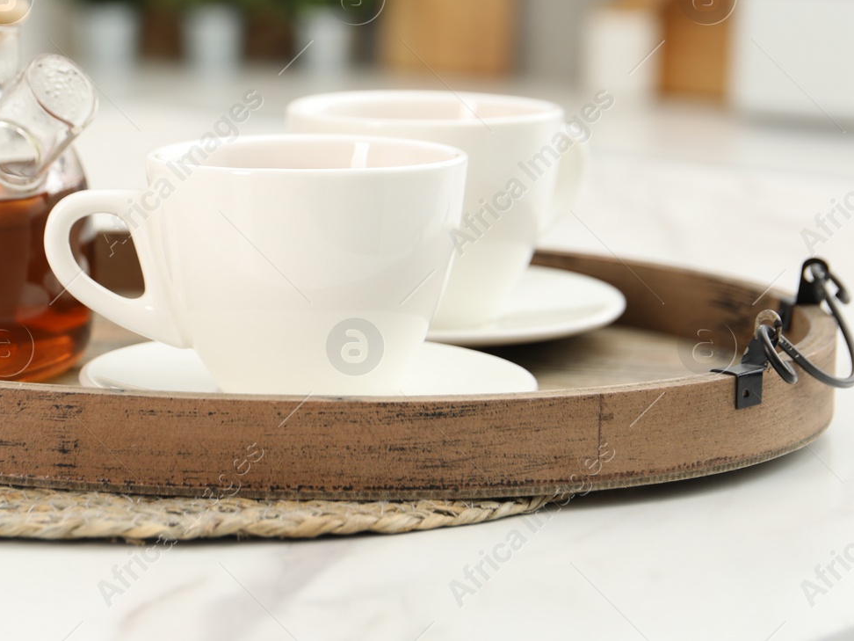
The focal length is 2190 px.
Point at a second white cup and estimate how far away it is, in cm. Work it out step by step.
Location: (498, 176)
Endpoints: (343, 91), (540, 235)
Size in the image = sqrt((540 - 343)**2 + (235 - 91)**2) = 244 px
Real size ~ 8.9 cm
Distance from the camera = focal length * real size / size in the image = 2190 * 8.9 / 244 = 79.9 cm
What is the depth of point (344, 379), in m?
0.698
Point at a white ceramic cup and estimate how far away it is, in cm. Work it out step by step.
Location: (285, 258)
Endpoints: (48, 258), (449, 258)
Size in the image = 449 - 48 = 401 px
Real size ~ 12.6 cm
Distance from the camera = focal length * real size / size in the image = 2190 * 12.6 / 401 = 68.8 cm
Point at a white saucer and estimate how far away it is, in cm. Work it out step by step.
Location: (198, 380)
Endpoints: (83, 371), (535, 380)
Size in the image = sqrt((535 - 83)**2 + (380 - 371)**2) = 452 px
Real size ~ 15.3 cm
Distance from the camera = focal length * real size / size in the image = 2190 * 15.3 / 452 = 74.1 cm
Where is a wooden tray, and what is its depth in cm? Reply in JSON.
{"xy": [283, 439], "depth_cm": 64.9}
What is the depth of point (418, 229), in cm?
68.7
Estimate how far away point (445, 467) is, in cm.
65.1
